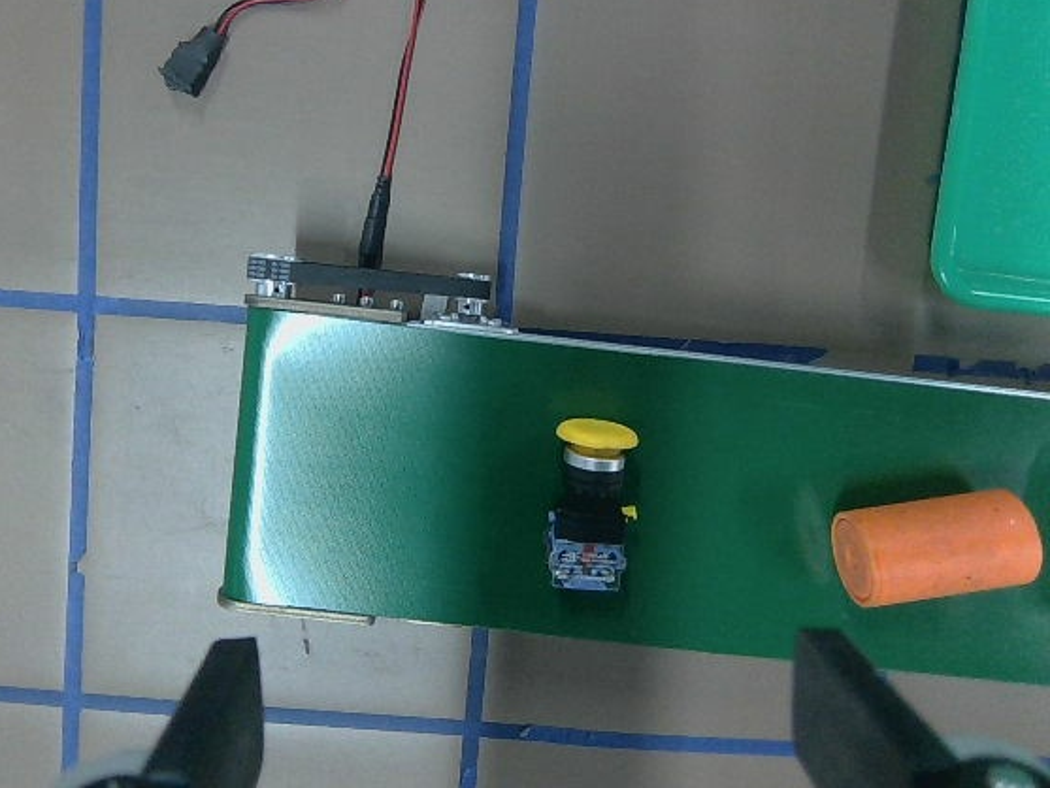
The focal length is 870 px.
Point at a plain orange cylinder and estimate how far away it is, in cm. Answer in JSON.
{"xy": [971, 541], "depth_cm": 41.6}
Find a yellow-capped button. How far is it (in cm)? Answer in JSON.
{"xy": [590, 438], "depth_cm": 42.5}
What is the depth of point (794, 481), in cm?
43.7
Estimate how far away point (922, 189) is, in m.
0.495
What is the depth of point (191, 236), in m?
0.498
